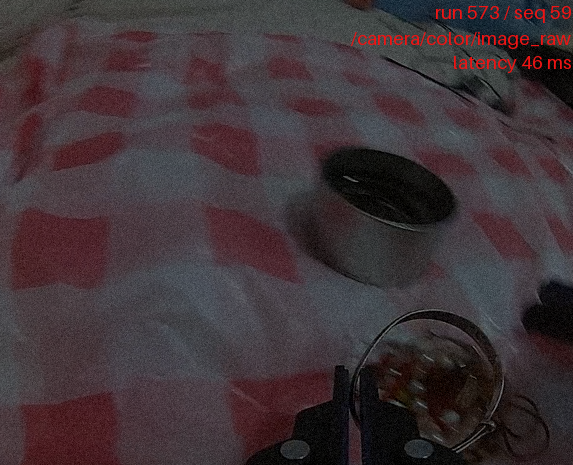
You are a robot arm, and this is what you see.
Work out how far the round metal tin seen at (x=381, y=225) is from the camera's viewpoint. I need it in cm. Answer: 20.0 cm.
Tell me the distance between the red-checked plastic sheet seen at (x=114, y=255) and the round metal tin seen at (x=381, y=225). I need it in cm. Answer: 14.5 cm.
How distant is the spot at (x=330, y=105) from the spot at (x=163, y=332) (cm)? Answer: 32.3 cm.
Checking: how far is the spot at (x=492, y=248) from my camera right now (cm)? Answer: 25.8 cm.
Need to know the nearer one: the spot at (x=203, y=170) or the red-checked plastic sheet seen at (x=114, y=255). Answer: The red-checked plastic sheet seen at (x=114, y=255).
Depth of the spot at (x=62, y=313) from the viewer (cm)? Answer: 14.3 cm.
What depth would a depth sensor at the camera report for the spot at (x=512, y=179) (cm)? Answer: 34.3 cm.
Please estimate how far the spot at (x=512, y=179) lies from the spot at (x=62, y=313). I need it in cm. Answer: 41.3 cm.
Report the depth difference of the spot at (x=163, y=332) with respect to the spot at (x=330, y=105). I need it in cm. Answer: -24.2 cm.
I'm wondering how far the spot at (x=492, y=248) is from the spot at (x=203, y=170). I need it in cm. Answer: 22.5 cm.
